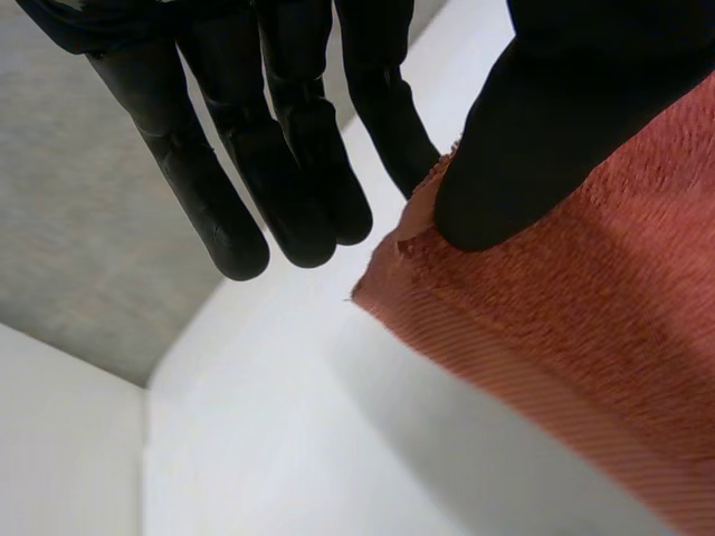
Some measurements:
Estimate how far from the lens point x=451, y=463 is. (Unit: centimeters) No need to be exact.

22 centimeters

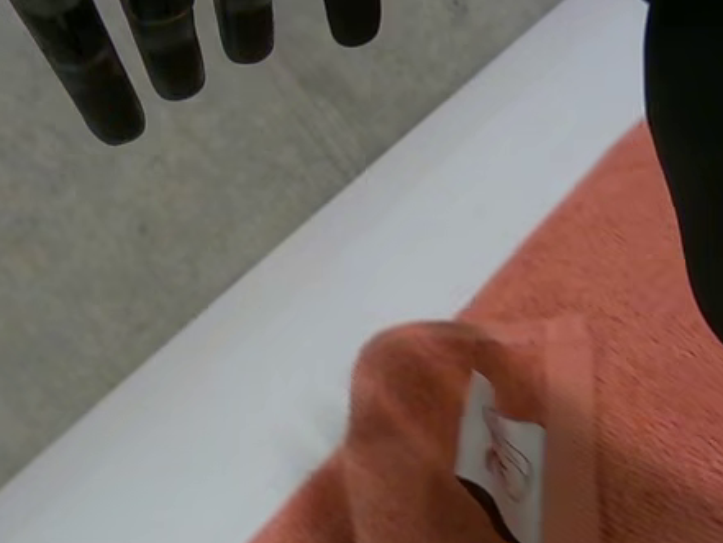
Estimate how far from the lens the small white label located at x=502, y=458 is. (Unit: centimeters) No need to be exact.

23 centimeters

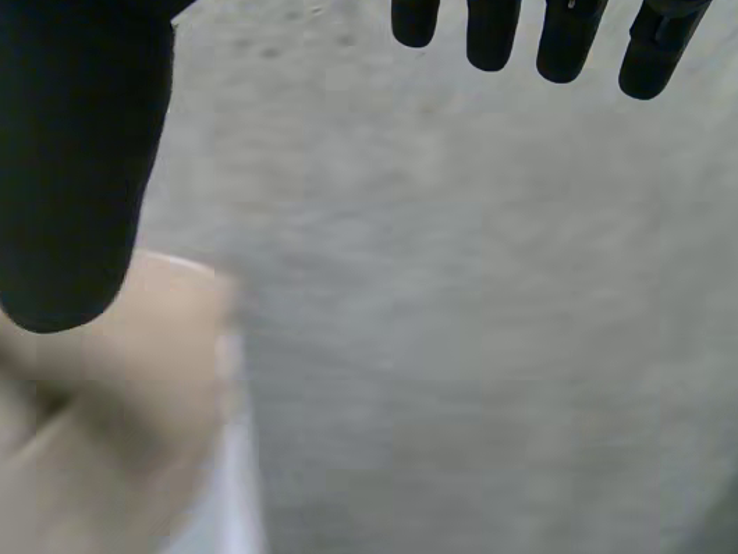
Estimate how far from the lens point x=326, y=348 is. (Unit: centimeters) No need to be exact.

61 centimeters

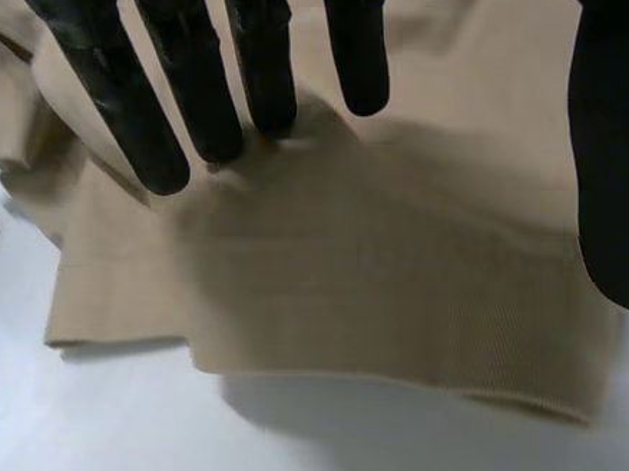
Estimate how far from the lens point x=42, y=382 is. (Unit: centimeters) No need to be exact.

23 centimeters

